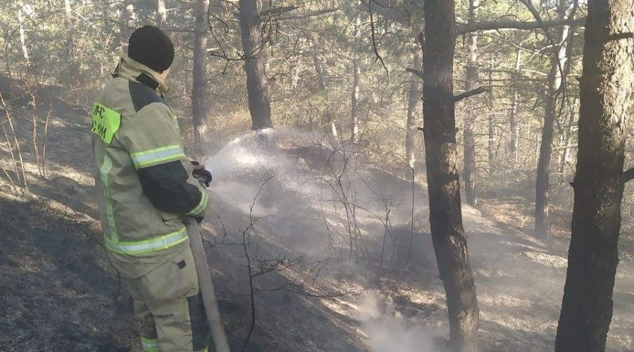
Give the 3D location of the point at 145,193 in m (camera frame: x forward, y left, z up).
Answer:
(2.37, 0.91, -0.10)

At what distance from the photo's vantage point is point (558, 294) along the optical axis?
8.37m

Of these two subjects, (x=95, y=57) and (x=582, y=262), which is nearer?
(x=582, y=262)

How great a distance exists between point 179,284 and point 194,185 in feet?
1.81

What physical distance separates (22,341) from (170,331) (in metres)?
1.76

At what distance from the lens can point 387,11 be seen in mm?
12180

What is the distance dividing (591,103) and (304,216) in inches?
298

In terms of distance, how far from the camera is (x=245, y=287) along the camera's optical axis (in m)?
5.71

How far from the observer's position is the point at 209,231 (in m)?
7.79

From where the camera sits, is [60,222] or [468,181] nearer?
[60,222]

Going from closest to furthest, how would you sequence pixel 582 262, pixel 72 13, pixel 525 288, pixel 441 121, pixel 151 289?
pixel 151 289
pixel 582 262
pixel 441 121
pixel 525 288
pixel 72 13

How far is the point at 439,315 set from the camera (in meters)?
7.21

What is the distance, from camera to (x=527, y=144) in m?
34.4

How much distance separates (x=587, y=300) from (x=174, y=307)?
11.4 feet

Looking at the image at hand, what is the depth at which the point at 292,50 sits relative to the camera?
17.3 meters

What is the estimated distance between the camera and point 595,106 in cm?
372

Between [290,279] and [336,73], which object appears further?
[336,73]

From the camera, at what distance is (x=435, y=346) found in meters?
6.12

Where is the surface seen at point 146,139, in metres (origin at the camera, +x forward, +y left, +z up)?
(2.28, 0.87, 0.19)

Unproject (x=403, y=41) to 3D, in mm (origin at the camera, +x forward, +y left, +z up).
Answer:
(13414, -2617, 4037)

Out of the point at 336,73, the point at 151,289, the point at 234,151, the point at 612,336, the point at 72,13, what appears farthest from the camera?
the point at 336,73

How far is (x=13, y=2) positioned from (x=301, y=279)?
23.5 metres

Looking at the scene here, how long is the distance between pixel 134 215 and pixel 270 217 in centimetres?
812
